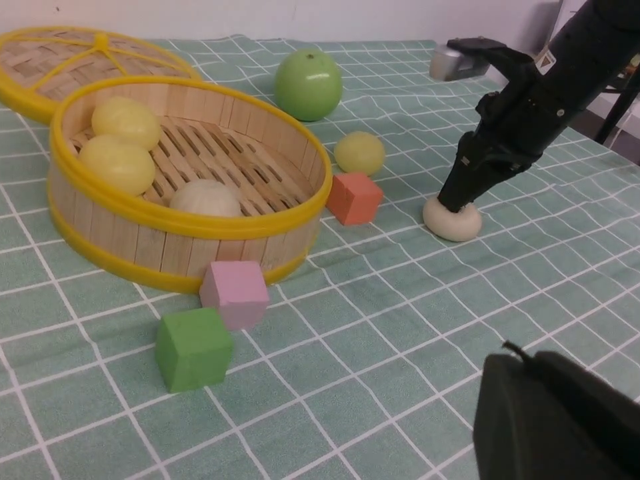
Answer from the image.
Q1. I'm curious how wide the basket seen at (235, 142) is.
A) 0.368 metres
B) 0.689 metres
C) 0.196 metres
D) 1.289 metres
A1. C) 0.196 metres

